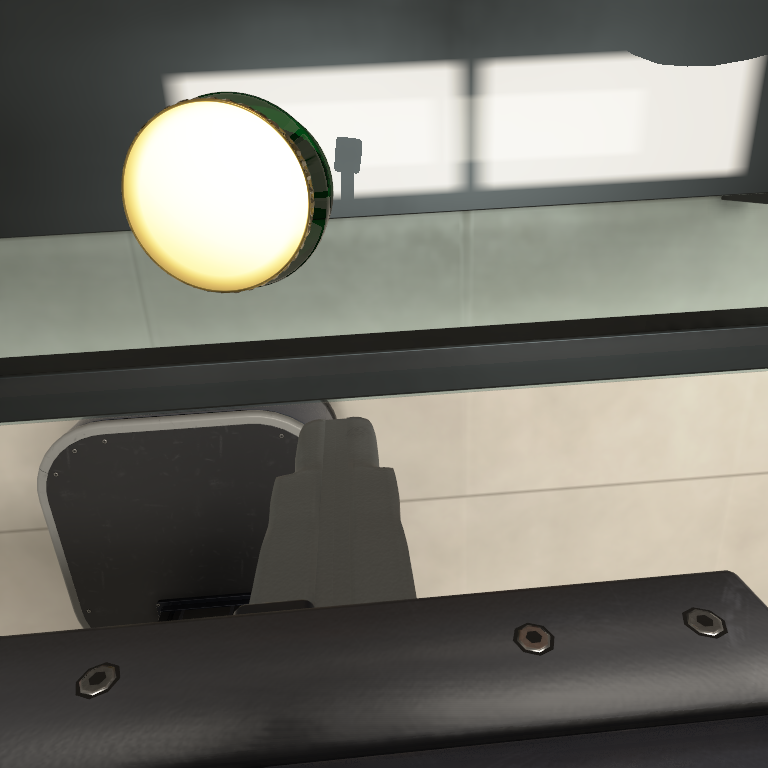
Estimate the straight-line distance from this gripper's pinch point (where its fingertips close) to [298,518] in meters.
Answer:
0.05

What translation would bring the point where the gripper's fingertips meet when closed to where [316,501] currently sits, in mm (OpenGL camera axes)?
(-1, -6, 43)

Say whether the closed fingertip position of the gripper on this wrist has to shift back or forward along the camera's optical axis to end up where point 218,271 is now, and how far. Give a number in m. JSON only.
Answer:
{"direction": "forward", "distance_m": 0.027}

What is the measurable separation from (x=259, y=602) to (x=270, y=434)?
814 millimetres

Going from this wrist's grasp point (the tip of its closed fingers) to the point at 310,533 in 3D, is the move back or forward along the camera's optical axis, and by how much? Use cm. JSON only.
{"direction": "back", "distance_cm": 5.4}

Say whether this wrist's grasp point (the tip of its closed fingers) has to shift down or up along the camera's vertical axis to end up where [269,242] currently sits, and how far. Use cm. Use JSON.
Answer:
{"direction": "up", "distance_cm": 6.5}

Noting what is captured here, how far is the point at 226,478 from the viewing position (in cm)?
91.3

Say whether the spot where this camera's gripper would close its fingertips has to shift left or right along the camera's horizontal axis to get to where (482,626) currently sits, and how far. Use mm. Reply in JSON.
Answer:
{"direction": "right", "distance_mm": 25}

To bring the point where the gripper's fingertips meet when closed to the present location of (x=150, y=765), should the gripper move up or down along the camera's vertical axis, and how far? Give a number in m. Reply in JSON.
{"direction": "down", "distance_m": 0.019}

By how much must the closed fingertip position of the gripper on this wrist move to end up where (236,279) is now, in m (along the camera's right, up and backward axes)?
(-0.036, 0.054, -0.028)

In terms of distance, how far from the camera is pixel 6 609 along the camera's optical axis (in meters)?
1.28

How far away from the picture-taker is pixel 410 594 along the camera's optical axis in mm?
93

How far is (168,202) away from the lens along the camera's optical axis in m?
0.18

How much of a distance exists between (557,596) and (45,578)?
147.0 cm

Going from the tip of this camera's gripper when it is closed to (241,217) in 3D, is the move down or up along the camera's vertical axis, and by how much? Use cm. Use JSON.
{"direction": "up", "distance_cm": 7.2}

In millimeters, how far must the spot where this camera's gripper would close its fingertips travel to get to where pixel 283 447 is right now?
756

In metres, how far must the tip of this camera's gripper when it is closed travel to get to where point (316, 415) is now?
0.82

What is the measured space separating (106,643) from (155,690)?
0.01 m

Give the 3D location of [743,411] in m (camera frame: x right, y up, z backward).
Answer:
(0.764, -0.058, -1.212)

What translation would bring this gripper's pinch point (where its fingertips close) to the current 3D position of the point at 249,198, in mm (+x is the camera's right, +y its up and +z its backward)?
(-30, 78, -19)
